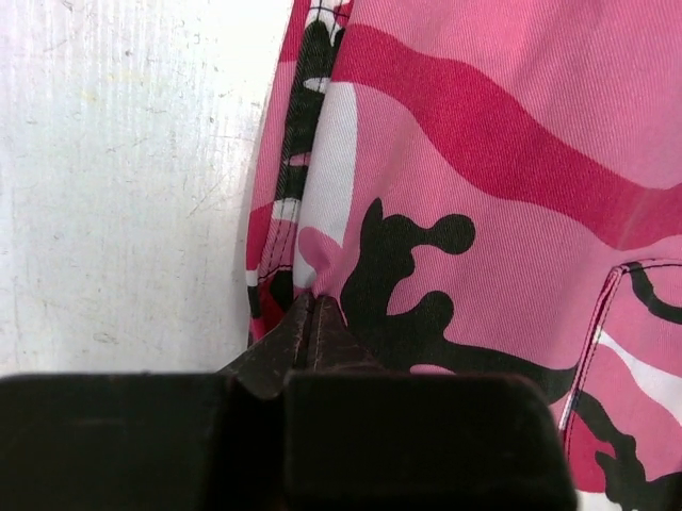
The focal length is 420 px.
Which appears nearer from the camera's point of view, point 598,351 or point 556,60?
point 556,60

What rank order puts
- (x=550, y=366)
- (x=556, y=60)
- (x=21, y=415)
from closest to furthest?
(x=21, y=415), (x=556, y=60), (x=550, y=366)

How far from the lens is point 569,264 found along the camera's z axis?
0.154m

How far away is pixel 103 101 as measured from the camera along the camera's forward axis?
0.431 ft

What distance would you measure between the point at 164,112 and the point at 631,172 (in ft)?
0.530

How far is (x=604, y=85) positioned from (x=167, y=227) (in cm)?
15.6

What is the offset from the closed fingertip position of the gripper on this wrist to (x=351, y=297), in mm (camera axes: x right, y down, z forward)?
(12, -3, 8)

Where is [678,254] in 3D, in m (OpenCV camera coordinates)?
(0.134, -0.002, 0.160)

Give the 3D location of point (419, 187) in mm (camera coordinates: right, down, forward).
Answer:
(31, -26, 150)

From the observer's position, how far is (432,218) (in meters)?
0.153

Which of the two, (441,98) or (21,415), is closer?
(21,415)

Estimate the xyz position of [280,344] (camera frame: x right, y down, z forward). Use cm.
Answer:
(-1.2, 2.0, 9.7)

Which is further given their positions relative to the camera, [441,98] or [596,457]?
[596,457]

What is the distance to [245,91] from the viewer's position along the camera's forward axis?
13.5cm

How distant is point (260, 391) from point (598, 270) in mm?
146

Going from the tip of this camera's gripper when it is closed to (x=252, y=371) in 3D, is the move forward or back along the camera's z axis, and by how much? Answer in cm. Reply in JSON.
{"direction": "back", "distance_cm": 6.9}

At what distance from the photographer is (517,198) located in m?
0.151

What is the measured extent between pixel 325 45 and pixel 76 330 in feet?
0.436

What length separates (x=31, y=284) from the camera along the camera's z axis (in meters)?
0.145

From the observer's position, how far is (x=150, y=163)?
0.454 ft

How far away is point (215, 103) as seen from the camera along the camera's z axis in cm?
13.5

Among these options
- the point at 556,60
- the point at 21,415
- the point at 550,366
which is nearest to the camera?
the point at 21,415

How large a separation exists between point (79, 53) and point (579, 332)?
0.201 m

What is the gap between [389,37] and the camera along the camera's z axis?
0.445 feet

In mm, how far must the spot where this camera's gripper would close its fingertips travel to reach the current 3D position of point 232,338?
36

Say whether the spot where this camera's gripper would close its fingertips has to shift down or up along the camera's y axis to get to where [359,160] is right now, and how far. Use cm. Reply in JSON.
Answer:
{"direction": "up", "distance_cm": 5.1}

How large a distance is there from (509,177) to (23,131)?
163 mm
